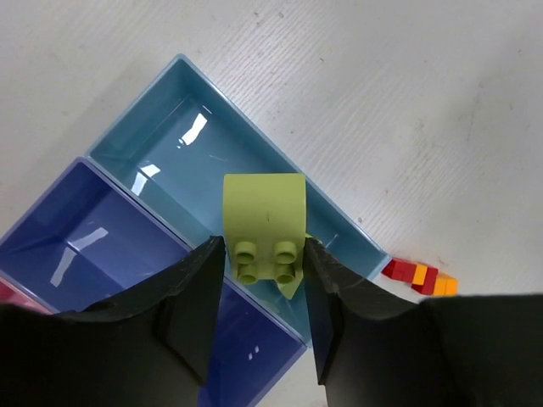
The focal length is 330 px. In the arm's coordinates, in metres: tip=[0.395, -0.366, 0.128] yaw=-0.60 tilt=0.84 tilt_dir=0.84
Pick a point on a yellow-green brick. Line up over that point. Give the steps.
Yellow-green brick: at (265, 222)
Spot straight below the gripper: (260, 244)
Offset right in the image ≈ -0.001 m
Offset up in the image ≈ 0.012 m
Image right, in the arm's axes = (cos(yaw), sin(yaw)) = (cos(-0.60), sin(-0.60)) = (0.825, -0.565)
Image up, in the arm's axes = (-sin(yaw), cos(yaw)) = (0.565, 0.825)
Move = offset right × image right + offset up × image up = -0.001 × (0.825, -0.565) + 0.012 × (0.565, 0.825) = (0.006, 0.010) m
New position = tip + move = (0.395, -0.366) + (0.006, 0.010) = (0.401, -0.356) m
Distance to move = √(0.006² + 0.010²) = 0.012 m
Lined up already (within 0.02 m)? 0.012 < 0.02, so yes
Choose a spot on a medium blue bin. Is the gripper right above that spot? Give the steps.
Medium blue bin: at (94, 242)
Spot straight below the gripper: (260, 244)
Offset right in the image ≈ -0.111 m
Offset up in the image ≈ -0.012 m
Image right, in the arm's axes = (cos(yaw), sin(yaw)) = (cos(-0.60), sin(-0.60)) = (0.825, -0.565)
Image up, in the arm's axes = (-sin(yaw), cos(yaw)) = (0.565, 0.825)
Move = offset right × image right + offset up × image up = -0.111 × (0.825, -0.565) + (-0.012) × (0.565, 0.825) = (-0.098, 0.053) m
New position = tip + move = (0.395, -0.366) + (-0.098, 0.053) = (0.297, -0.313) m
Distance to move = √((-0.098)² + 0.053²) = 0.111 m
Lined up (within 0.02 m)? 0.111 ≥ 0.02, so no
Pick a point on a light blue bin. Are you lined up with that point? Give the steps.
Light blue bin: at (170, 144)
Spot straight below the gripper: (260, 244)
Offset right in the image ≈ -0.055 m
Offset up in the image ≈ 0.058 m
Image right, in the arm's axes = (cos(yaw), sin(yaw)) = (cos(-0.60), sin(-0.60)) = (0.825, -0.565)
Image up, in the arm's axes = (-sin(yaw), cos(yaw)) = (0.565, 0.825)
Move = offset right × image right + offset up × image up = -0.055 × (0.825, -0.565) + 0.058 × (0.565, 0.825) = (-0.013, 0.079) m
New position = tip + move = (0.395, -0.366) + (-0.013, 0.079) = (0.382, -0.287) m
Distance to move = √((-0.013)² + 0.079²) = 0.080 m
Lined up (within 0.02 m)? 0.080 ≥ 0.02, so no
